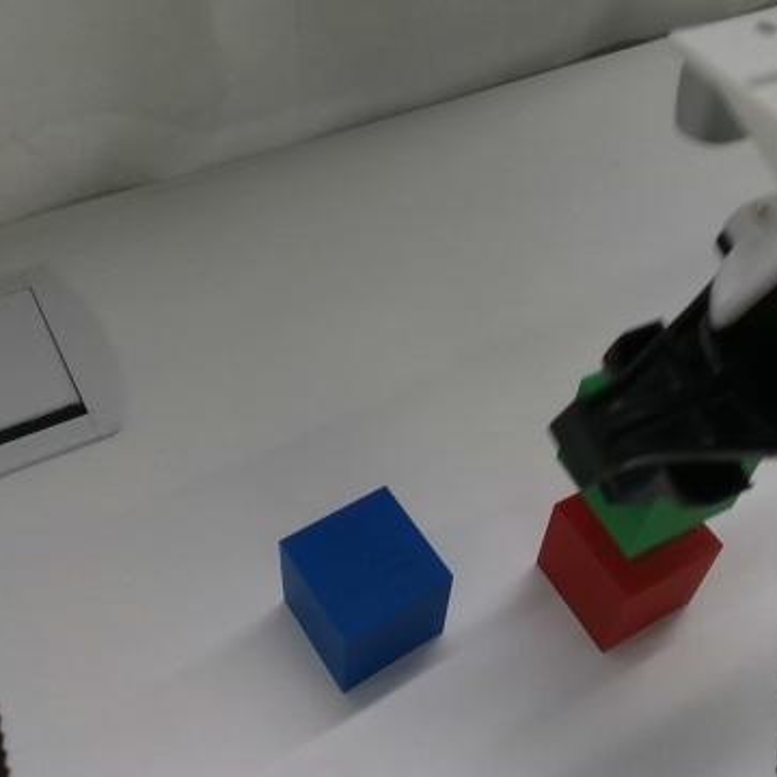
Tap the blue cube at (x=365, y=573) on its left side, camera view. Does the blue cube at (x=365, y=573) end up closer or farther, relative to the small matte solid-red cube at (x=618, y=592)?
Answer: closer
If a wiper moved rightward across the whole photo, which would it pass later, the small matte solid-red cube at (x=618, y=592) or the blue cube at (x=365, y=573)?
Answer: the small matte solid-red cube
